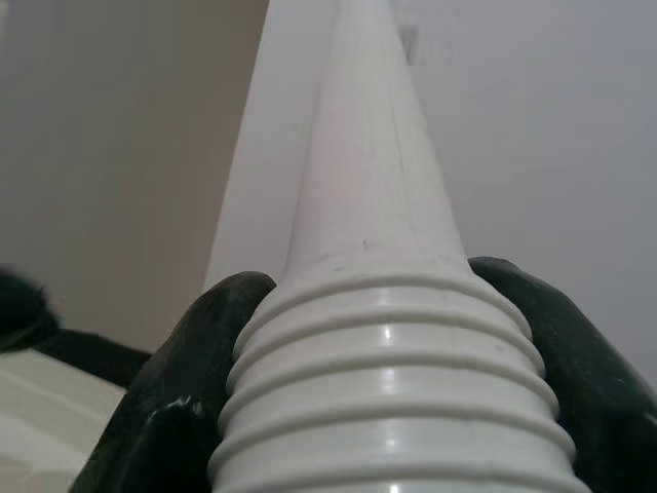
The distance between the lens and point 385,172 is 7 centimeters.
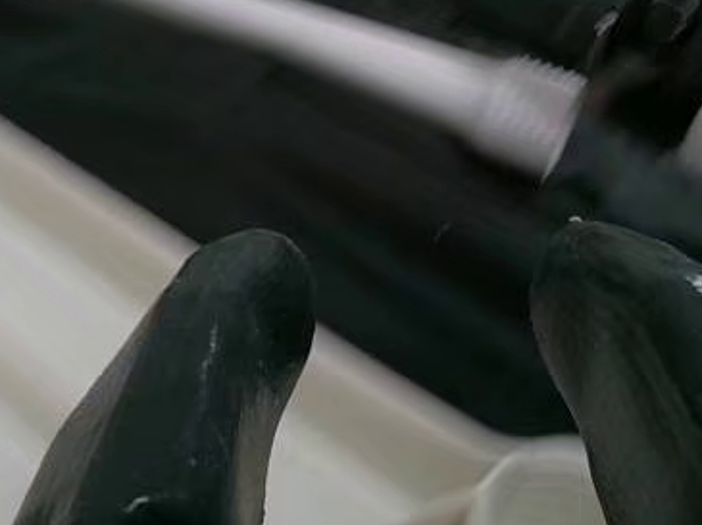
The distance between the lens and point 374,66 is 39 centimeters.
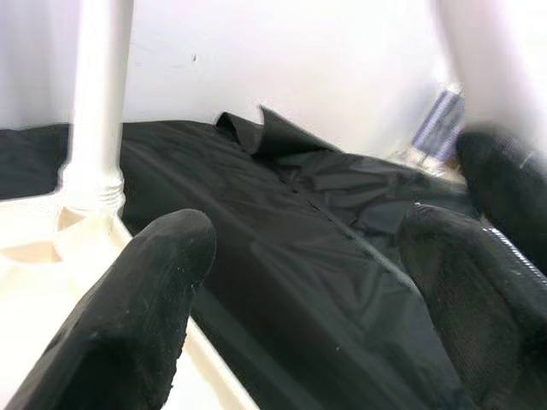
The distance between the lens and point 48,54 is 46 centimeters.
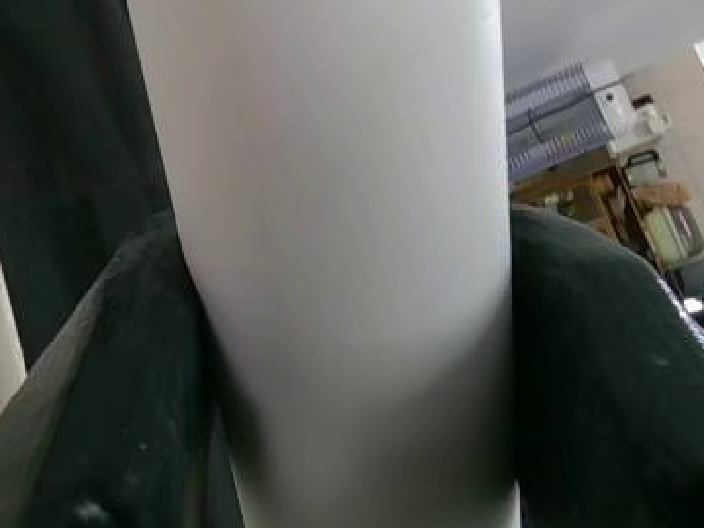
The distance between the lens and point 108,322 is 7 centimeters.
